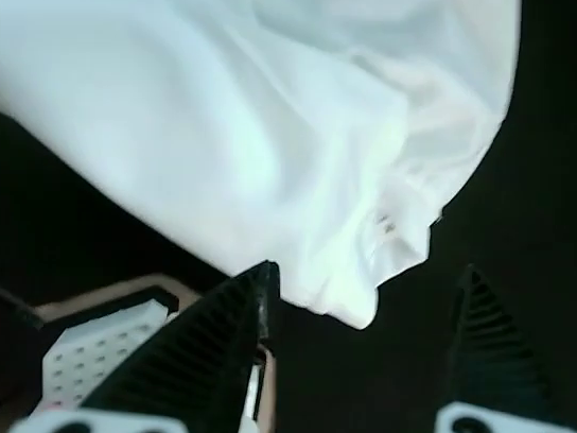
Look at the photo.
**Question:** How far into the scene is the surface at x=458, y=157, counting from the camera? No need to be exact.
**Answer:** Roughly 209 mm.

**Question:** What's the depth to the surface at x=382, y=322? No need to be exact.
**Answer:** 239 mm from the camera.

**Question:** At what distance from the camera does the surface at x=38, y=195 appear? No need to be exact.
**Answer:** I'd say 214 mm.

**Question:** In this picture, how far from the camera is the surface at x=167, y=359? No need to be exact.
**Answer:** The camera is 96 mm from the surface at x=167, y=359.

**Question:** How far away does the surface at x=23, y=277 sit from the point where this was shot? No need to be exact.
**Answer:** The surface at x=23, y=277 sits about 227 mm away.

